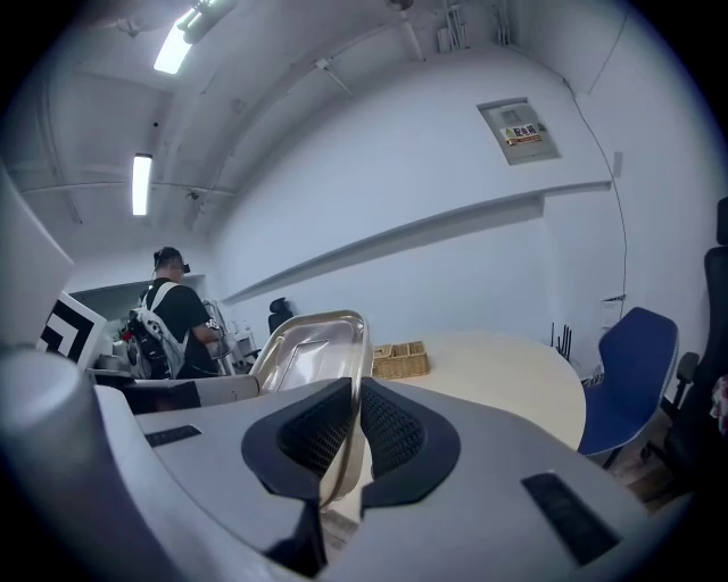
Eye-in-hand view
[request] Checking: how far is the spot at pixel <370, 223> from my camera right now?
[reply] Roughly 123 cm from the viewpoint.
[request] Distance from the spot at pixel <308, 226> to the spot at pixel <463, 240>?
[reply] Close to 130 cm.
[request] Which sits further from the lens, the spot at pixel <212, 268> or the spot at pixel <422, 285>?
[reply] The spot at pixel <212, 268> is further.
[request] How much further from the camera does the spot at pixel <308, 226> appear to be than the spot at pixel <486, 341>?
[reply] by 83 cm
